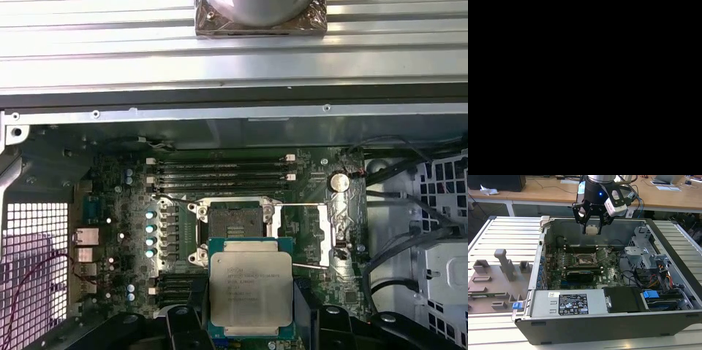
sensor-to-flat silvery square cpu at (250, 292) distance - 0.152 metres
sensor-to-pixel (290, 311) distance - 0.150 metres
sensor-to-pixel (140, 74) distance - 0.344 metres
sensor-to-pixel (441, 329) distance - 0.291 metres
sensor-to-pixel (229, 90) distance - 0.173 metres
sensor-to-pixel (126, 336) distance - 0.097 metres
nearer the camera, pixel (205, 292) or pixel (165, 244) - pixel (205, 292)
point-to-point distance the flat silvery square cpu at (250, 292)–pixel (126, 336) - 0.072 metres
